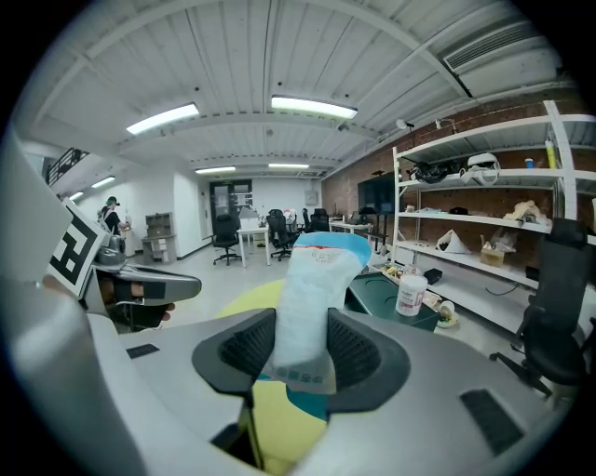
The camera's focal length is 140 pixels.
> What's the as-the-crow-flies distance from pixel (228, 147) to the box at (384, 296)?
It's about 459.4 cm.
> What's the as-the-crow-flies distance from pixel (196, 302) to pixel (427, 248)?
It's about 317.9 cm.
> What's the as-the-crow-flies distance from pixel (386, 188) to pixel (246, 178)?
It's about 524.4 cm.
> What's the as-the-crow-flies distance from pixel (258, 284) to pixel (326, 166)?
It's about 514.1 cm.
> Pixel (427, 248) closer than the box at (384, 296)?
no
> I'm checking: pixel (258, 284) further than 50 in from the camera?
yes
